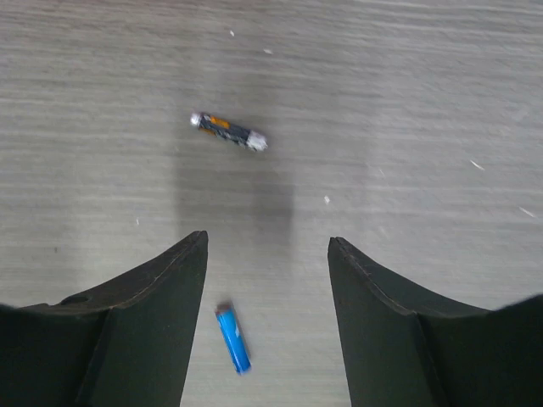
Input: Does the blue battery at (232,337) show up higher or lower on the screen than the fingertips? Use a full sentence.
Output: In the frame, the blue battery at (232,337) appears lower than the fingertips.
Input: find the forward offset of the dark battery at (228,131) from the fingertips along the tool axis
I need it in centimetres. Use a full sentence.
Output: The gripper's remaining advance to be level with the dark battery at (228,131) is 6cm.
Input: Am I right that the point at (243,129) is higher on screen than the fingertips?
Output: Yes.
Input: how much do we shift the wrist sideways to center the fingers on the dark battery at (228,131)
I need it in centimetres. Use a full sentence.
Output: I need to move sideways to line up with the dark battery at (228,131), and the move is 2cm to the left.
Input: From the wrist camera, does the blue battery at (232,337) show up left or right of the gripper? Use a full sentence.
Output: The side of the gripper that the blue battery at (232,337) is on is the left.
